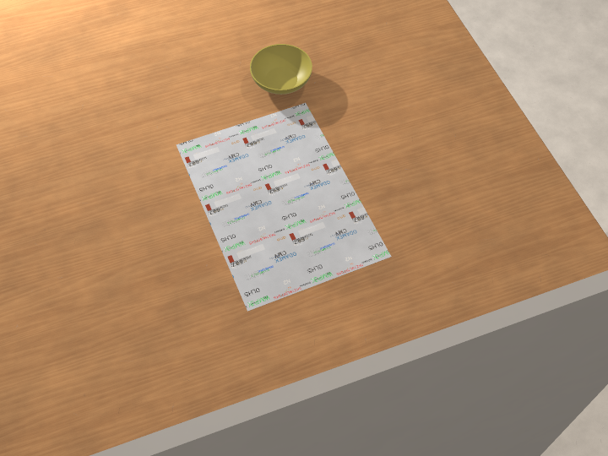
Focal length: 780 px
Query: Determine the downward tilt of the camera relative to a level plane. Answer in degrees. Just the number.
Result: 58
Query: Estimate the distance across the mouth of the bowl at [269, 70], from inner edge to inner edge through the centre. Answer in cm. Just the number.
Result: 9.3
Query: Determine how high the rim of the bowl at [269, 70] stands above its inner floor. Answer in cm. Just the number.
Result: 2.8
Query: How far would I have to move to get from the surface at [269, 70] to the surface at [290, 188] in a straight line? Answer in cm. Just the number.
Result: 22.7
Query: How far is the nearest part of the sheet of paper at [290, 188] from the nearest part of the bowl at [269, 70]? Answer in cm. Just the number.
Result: 2.1
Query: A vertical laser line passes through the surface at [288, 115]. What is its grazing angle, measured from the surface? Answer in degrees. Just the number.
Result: 90
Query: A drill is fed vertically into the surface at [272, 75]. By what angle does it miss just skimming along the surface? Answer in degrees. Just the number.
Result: 89
